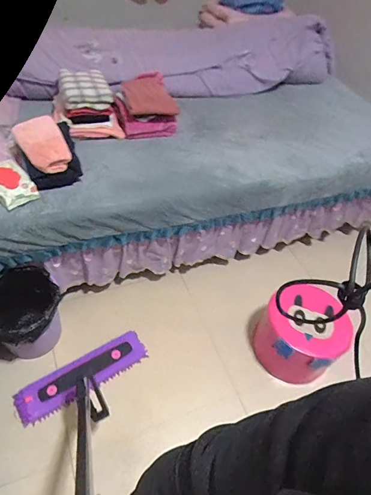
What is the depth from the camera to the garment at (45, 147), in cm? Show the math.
Opposite edges: (30, 119), (57, 172)
Physical size parallel to the image plane ≈ 20.6 cm
Size in the image = sqrt((57 - 30)^2 + (172 - 119)^2) = 59 px
Focal length ≈ 350 px
Depth = focal length * physical size / size in the image = 350 * 20.6 / 59 = 122.2 cm
